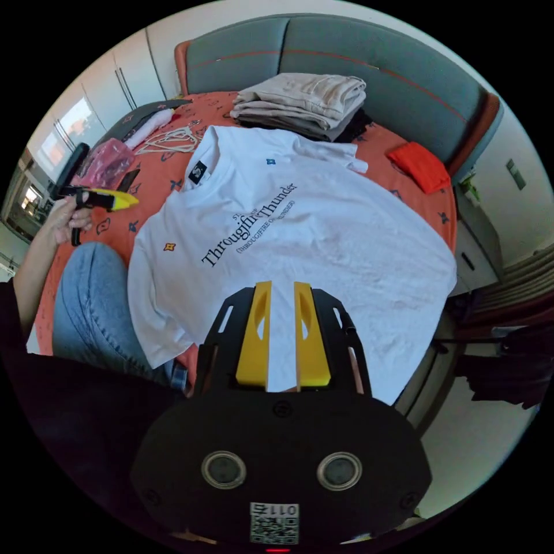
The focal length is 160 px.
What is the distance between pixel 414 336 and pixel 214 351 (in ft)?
1.039

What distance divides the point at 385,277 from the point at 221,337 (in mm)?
274

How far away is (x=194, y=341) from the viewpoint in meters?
0.221

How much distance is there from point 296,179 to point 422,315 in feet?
1.196

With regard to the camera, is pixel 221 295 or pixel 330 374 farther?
pixel 221 295

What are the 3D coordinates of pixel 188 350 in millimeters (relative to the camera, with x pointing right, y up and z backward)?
(-151, -113, -238)

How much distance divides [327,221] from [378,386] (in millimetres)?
292

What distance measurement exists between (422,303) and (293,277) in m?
0.253

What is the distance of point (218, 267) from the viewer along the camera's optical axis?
249mm

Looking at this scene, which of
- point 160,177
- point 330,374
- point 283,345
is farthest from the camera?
point 160,177

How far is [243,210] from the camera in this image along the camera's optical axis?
282 millimetres

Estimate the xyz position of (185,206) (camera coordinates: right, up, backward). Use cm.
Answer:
(-19.4, 15.8, -28.8)

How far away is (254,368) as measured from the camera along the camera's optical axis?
0.063 metres

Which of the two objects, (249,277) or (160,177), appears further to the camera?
(160,177)

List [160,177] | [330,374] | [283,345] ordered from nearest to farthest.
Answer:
[330,374], [283,345], [160,177]

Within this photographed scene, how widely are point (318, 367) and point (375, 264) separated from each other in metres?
0.251

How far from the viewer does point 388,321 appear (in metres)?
0.226

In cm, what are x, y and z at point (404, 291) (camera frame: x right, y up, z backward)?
(22.5, -1.6, -23.9)

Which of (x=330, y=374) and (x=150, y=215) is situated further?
(x=150, y=215)

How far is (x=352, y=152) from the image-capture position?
304 millimetres

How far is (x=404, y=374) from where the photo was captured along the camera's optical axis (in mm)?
204

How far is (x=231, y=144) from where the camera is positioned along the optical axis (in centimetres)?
27.2

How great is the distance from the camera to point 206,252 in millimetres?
256
